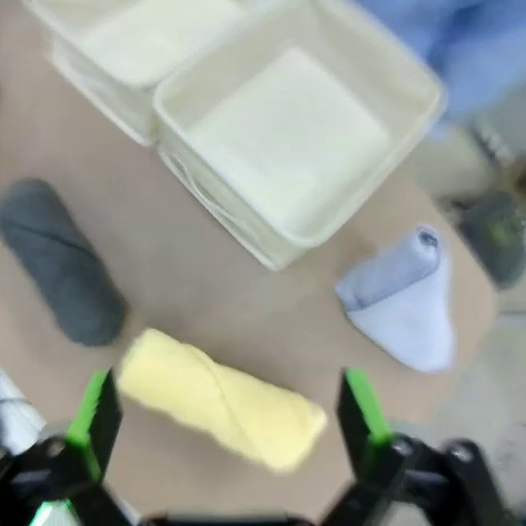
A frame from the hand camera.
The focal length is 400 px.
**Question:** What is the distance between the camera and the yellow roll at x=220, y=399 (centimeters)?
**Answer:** 40.3

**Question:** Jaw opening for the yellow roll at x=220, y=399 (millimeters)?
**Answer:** 78

